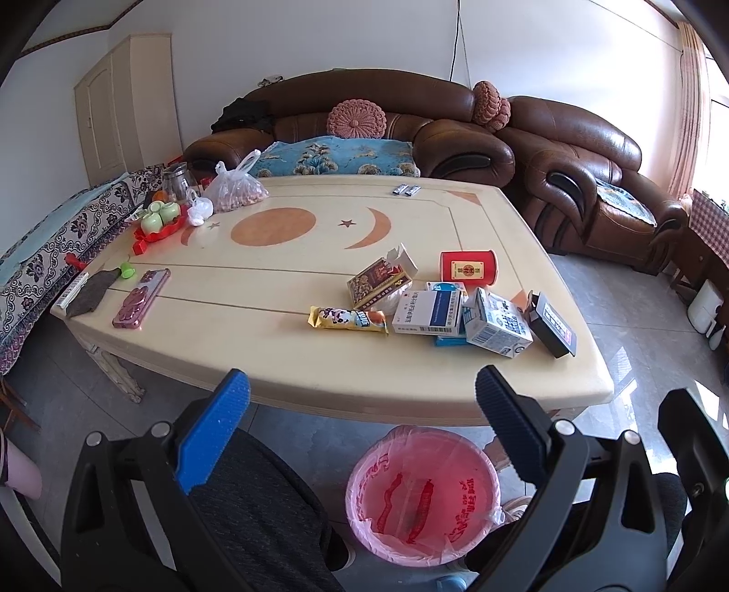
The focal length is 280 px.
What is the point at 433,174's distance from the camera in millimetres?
1223

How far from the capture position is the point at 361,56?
1.502m

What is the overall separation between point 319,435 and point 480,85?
2.132 m

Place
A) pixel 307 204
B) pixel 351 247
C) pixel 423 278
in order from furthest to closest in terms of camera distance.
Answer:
1. pixel 307 204
2. pixel 351 247
3. pixel 423 278

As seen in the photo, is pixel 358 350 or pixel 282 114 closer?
pixel 358 350

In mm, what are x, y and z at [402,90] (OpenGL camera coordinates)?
(239, 1299, -1445)

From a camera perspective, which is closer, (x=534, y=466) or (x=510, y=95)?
(x=534, y=466)

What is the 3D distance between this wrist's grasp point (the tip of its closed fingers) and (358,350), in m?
0.226

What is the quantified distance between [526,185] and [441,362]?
1270 millimetres

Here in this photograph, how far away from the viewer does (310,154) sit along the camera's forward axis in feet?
4.259

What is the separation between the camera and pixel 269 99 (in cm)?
156.3

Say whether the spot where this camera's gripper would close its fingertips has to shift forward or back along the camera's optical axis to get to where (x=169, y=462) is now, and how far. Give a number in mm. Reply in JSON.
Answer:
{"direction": "back", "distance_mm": 79}

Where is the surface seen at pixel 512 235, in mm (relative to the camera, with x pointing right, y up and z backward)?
(349, 135, -587)

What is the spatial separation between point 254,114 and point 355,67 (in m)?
0.823

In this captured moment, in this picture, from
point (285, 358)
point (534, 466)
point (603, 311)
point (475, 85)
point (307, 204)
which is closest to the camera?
point (534, 466)

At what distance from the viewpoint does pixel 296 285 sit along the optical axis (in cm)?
45.4

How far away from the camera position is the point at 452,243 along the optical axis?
0.552 metres

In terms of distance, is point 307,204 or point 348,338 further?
point 307,204

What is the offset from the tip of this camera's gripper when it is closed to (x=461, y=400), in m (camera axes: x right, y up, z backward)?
(0.112, -0.091, -0.165)

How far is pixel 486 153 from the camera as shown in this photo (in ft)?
3.575

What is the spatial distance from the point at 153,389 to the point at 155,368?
2.082ft

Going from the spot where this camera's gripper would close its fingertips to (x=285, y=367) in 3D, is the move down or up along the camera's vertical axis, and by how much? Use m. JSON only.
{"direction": "down", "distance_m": 0.059}

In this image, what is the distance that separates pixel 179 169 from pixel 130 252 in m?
0.312

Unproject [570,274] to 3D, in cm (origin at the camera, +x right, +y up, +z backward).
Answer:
(111.6, 9.9, -122.5)

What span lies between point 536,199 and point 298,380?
142.0cm

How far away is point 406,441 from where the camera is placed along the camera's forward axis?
0.451 m

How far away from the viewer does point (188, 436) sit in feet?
0.206
